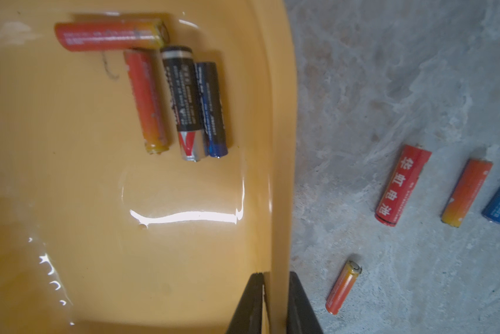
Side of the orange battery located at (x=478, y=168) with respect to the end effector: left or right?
right

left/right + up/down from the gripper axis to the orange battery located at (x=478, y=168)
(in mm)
129 millimeters right, then 33 millimeters up

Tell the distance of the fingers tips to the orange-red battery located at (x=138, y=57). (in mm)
119 millimeters

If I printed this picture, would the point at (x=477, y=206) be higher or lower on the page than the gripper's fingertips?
higher

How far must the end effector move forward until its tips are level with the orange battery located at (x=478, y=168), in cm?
5.0 centimeters

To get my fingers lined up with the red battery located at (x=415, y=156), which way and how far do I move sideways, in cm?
8.3 centimeters right

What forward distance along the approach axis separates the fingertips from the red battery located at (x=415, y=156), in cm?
4.4 centimeters

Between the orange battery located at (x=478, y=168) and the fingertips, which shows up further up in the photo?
the orange battery located at (x=478, y=168)

